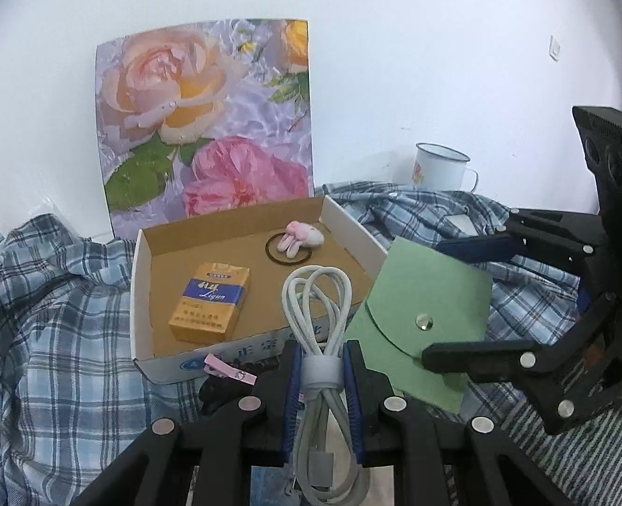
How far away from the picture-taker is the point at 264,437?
6.8 centimetres

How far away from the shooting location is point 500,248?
0.16 meters

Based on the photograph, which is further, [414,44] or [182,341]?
[414,44]

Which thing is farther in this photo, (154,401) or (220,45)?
(220,45)

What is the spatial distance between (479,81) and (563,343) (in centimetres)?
71.2

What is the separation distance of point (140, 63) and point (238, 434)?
41.5 cm

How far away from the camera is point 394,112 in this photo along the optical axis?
1.641ft

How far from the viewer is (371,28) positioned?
1.251ft

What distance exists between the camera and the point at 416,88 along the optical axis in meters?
0.49

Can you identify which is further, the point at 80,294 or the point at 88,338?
the point at 80,294

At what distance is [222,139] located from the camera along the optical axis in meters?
0.35

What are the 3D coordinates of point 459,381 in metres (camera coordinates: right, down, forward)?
(0.075, 0.063, 0.120)

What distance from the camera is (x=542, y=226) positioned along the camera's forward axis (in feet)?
0.51

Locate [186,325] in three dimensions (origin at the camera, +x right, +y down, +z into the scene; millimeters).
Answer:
(-103, 58, 217)

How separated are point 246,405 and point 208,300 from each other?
182 millimetres

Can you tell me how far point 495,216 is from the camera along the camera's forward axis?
419 millimetres

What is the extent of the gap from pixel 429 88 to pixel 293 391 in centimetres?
61.8
